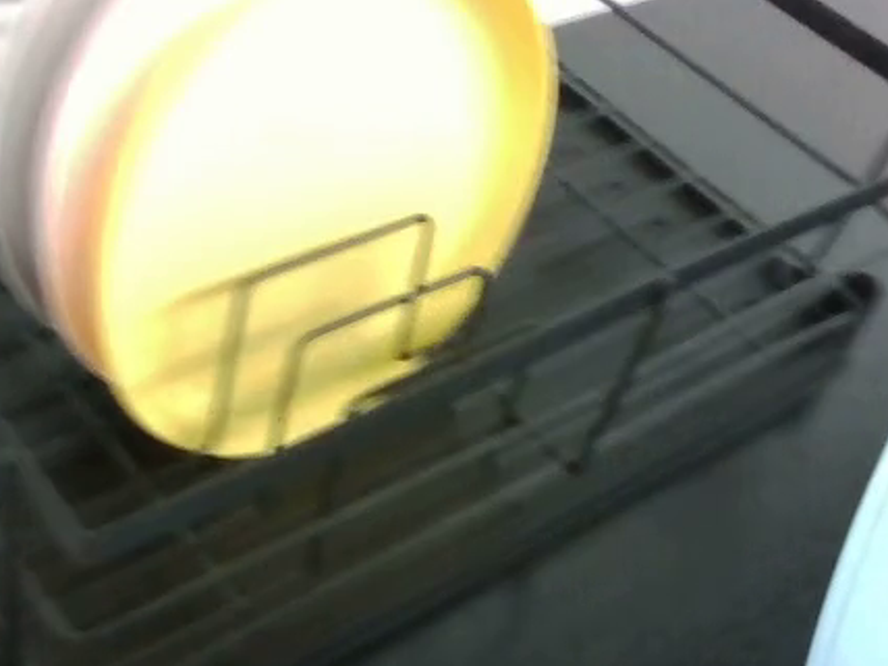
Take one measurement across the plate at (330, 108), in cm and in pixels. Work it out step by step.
Physical size ~ 19.2 cm
Opposite edges: (98, 341), (547, 31)
Size in pixels = sqrt((547 - 98)**2 + (341 - 31)**2) = 546 px
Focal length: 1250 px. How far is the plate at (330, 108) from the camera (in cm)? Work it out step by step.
Depth = focal length * physical size / size in pixels = 1250 * 19.2 / 546 = 44.0 cm
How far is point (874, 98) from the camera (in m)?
0.786
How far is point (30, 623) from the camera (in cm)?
43.1
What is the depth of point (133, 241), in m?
0.397
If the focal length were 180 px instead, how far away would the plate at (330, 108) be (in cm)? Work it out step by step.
Depth = focal length * physical size / size in pixels = 180 * 19.2 / 546 = 6.3 cm
